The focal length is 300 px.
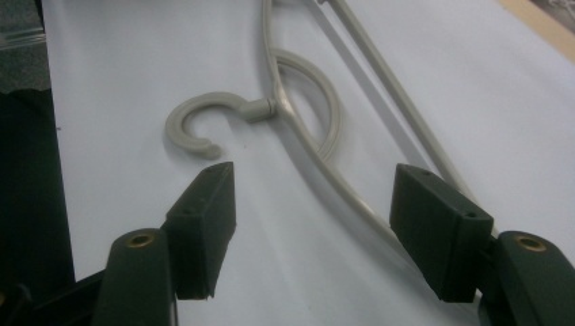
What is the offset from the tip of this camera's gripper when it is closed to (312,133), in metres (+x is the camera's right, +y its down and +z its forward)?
(0.012, -0.031, 0.133)

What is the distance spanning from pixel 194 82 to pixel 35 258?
6.75 inches

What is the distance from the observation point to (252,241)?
19.9 cm

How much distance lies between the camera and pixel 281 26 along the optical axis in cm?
31.0

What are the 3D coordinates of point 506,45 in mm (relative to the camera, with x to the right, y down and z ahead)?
(246, -131, 328)

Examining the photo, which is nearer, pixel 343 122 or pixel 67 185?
pixel 67 185

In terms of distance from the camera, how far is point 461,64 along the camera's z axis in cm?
30.6

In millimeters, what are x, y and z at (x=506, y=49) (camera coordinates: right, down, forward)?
(244, -126, 324)

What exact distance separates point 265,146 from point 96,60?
175 millimetres

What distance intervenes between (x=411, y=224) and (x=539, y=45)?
0.379m

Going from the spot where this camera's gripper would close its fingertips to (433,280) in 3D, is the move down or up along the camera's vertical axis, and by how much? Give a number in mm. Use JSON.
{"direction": "down", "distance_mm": 25}

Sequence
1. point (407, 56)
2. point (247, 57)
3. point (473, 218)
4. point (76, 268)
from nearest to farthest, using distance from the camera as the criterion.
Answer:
point (473, 218), point (76, 268), point (247, 57), point (407, 56)

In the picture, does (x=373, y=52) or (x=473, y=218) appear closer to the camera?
(x=473, y=218)

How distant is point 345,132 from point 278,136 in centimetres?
5.7

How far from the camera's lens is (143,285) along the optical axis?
0.176 ft

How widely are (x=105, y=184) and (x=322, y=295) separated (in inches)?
6.62

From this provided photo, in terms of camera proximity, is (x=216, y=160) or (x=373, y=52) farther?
(x=373, y=52)

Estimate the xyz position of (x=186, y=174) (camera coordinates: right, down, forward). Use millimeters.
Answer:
(-74, 9, 217)

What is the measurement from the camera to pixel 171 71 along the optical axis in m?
0.265

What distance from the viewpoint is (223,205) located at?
0.086 meters

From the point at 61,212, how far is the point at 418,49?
13.77 inches

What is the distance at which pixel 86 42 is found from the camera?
0.896 ft

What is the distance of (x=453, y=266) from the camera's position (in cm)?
7.3

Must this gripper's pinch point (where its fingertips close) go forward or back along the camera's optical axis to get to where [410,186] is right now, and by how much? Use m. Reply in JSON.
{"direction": "back", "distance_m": 0.020}

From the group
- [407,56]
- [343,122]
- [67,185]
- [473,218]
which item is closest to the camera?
[473,218]

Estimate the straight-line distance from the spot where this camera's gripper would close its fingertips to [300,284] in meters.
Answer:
0.104

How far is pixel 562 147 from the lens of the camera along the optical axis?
0.263 metres
